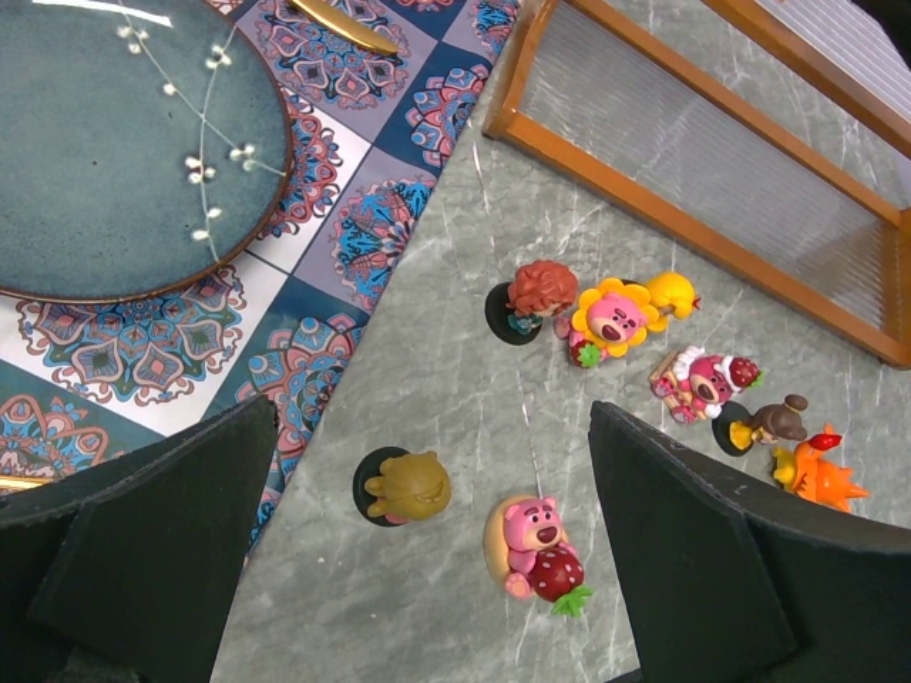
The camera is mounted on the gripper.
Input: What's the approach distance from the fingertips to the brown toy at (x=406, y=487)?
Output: around 4.6 centimeters
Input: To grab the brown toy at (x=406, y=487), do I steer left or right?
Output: left
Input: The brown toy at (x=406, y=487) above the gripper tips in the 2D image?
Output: no
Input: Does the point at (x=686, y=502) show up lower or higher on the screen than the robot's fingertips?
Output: lower
